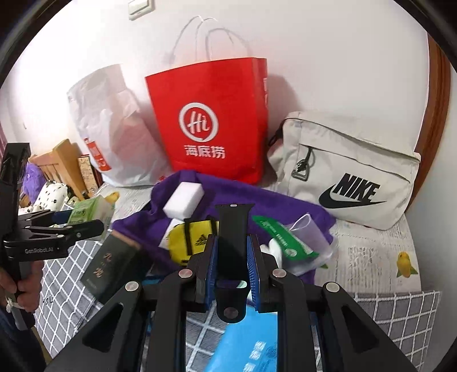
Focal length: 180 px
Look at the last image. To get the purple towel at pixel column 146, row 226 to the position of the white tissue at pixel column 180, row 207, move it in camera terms 7.6 cm right, 4.1 cm up and 0.3 cm back.
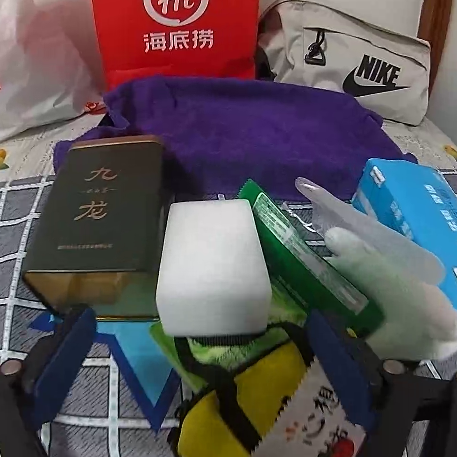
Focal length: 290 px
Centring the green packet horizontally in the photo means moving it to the left.
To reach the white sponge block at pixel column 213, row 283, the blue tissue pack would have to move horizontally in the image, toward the left.
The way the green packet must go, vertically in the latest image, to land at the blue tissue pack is up.
